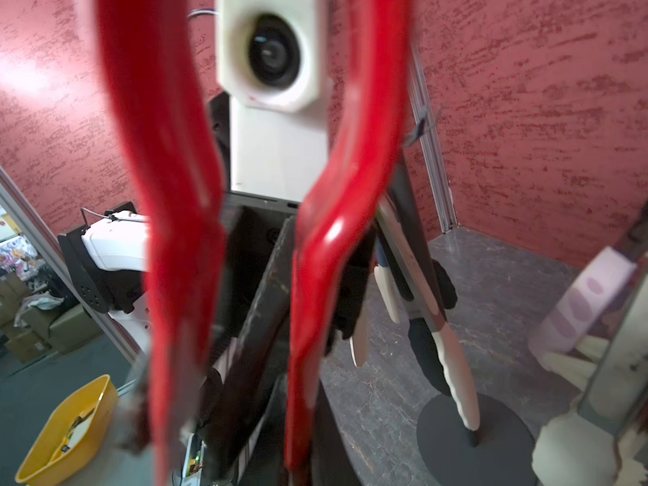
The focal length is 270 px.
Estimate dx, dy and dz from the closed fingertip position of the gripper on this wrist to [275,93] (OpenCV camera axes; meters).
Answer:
(-0.007, -0.098, -0.002)

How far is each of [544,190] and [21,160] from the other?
1.144m

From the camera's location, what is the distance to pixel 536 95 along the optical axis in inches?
20.53

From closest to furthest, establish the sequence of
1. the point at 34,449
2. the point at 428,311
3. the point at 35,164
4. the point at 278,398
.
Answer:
the point at 278,398 → the point at 428,311 → the point at 35,164 → the point at 34,449

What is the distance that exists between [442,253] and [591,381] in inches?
25.14

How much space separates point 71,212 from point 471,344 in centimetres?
93.2

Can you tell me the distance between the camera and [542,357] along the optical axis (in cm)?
19.9

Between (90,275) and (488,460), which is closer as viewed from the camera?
(90,275)

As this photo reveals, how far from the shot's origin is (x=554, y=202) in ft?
1.942

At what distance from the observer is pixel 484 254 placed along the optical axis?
2.366ft

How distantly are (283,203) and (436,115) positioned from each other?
2.552 ft

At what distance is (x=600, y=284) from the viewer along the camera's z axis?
0.167m

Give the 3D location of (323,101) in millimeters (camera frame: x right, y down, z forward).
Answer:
(-1, -51, 105)

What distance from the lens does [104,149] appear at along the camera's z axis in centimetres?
59.9

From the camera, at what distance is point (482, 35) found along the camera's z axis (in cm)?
55.5

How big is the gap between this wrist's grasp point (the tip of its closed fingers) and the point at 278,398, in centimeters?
1.4

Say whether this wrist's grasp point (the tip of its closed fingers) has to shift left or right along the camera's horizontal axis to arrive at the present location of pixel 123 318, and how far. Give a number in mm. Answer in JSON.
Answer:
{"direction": "left", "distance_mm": 279}

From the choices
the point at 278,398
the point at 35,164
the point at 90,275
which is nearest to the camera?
the point at 278,398

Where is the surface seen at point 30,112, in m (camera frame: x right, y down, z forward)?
(-0.659, -0.272, 0.535)

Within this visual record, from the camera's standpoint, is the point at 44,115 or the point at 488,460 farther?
the point at 44,115

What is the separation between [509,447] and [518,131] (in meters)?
0.516

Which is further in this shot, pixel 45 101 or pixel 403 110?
pixel 45 101

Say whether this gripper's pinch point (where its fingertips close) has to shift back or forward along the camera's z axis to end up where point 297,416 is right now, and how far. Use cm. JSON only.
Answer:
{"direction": "back", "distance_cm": 2.7}

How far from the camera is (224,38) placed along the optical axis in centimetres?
8.4

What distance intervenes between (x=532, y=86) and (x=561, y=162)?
0.139m

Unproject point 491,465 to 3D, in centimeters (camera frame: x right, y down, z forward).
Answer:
(20.9, 26.5, 37.9)

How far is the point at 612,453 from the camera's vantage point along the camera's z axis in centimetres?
17.7
